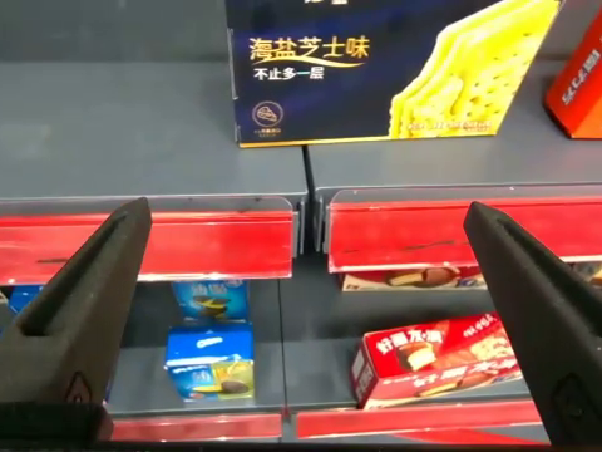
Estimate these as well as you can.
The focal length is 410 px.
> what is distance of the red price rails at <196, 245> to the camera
213 mm
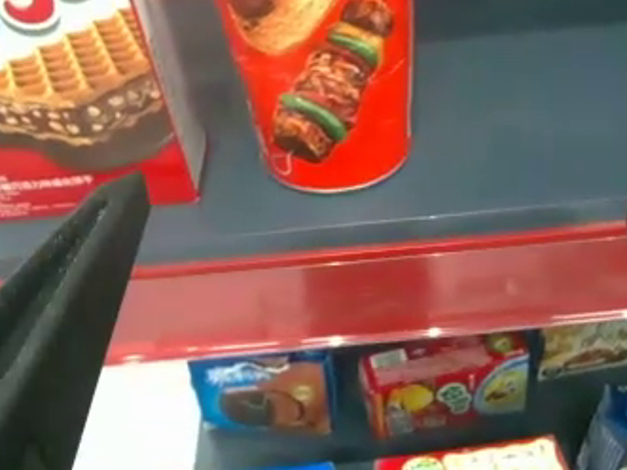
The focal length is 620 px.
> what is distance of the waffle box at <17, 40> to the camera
203 mm
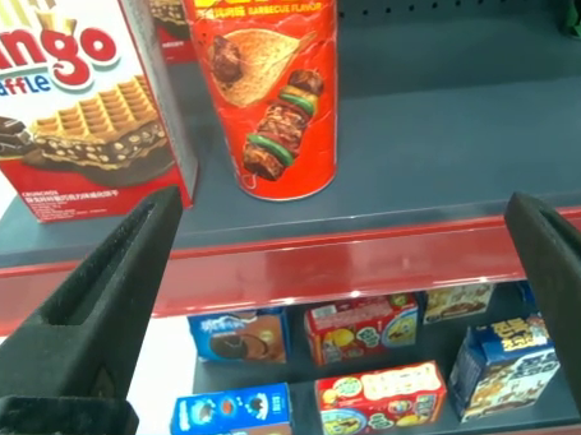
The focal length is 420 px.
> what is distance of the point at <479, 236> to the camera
226 mm
